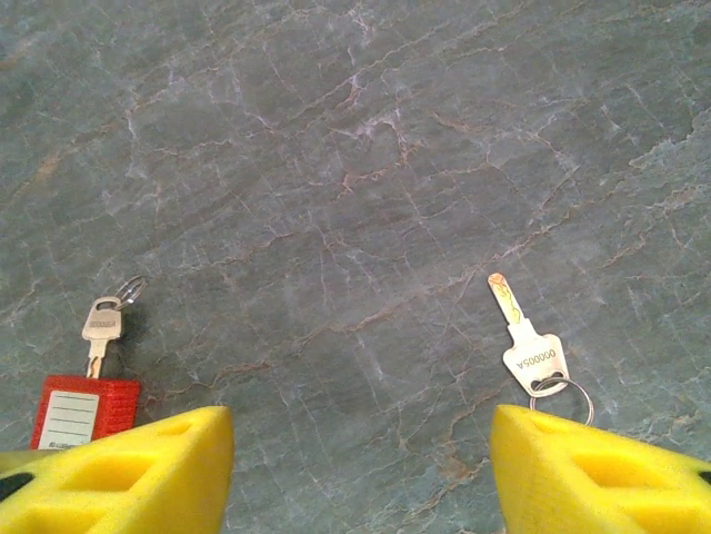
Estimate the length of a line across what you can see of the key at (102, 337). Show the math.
Actual size ≈ 1.8 cm
Edges: (83, 337), (118, 337)
Size in pixels = 118 − 83 = 35 px
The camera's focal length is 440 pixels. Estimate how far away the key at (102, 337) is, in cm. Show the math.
Depth = focal length × actual size / size in pixels = 440 × 1.8 / 35 = 22.6 cm
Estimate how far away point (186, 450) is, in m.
0.072
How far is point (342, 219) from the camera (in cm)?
21.2
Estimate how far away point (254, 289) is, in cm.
21.2
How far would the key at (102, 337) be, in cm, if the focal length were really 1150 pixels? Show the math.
Depth = focal length × actual size / size in pixels = 1150 × 1.8 / 35 = 59.1 cm
